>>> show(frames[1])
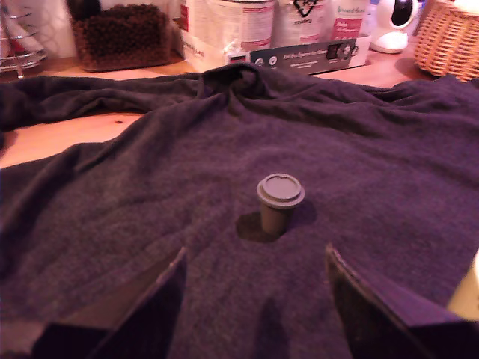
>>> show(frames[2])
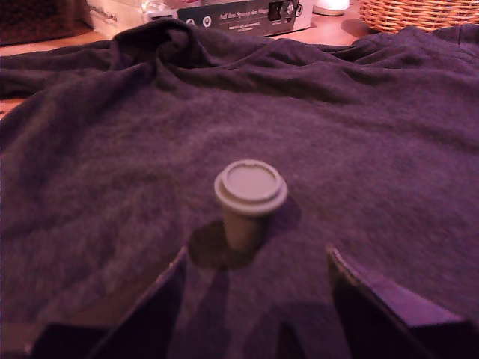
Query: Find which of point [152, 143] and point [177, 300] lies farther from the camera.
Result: Point [152, 143]
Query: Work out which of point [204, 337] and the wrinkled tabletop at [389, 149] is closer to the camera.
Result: Point [204, 337]
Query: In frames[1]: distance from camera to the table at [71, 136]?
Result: 36.6 centimetres
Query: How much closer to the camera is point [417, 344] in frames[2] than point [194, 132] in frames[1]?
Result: 31.1 centimetres
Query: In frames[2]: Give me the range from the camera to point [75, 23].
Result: 44.4 centimetres
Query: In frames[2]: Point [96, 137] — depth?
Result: 25.0 centimetres
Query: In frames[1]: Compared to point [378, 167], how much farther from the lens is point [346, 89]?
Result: 10.1 centimetres
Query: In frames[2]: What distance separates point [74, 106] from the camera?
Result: 25.4 centimetres
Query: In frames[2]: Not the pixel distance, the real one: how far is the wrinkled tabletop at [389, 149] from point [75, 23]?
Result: 42.0 centimetres
